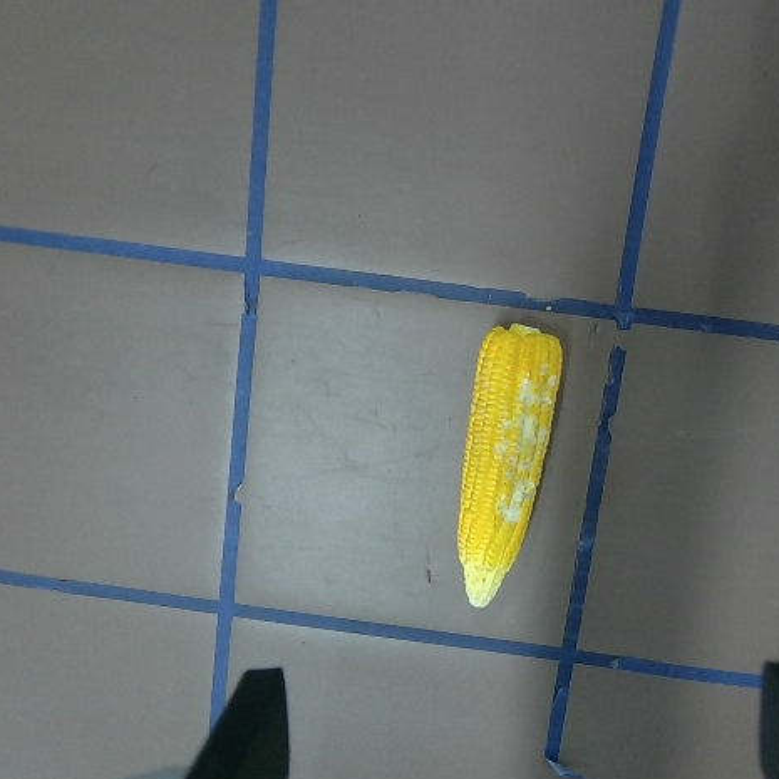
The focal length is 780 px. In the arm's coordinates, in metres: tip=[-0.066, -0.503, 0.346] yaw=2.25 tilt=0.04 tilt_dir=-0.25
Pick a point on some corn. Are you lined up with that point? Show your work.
Corn: pixel (516, 377)
Where the gripper would land: (499, 429)
Gap right in the image ≈ 0.011 m
Gap up in the image ≈ 0.031 m
Image right, in the arm's axes = (cos(yaw), sin(yaw)) = (cos(2.25), sin(2.25)) = (-0.628, 0.778)
Image up, in the arm's axes = (-sin(yaw), cos(yaw)) = (-0.778, -0.628)
Move = gap right · image right + gap up · image up = 0.011 · (-0.628, 0.778) + 0.031 · (-0.778, -0.628) = (-0.031, -0.011) m
New position = tip + move = (-0.066, -0.503) + (-0.031, -0.011) = (-0.097, -0.514) m
Distance to move = √((-0.031)² + (-0.011)²) = 0.033 m
Lined up (within 0.02 m)? 0.033 ≥ 0.02, so no
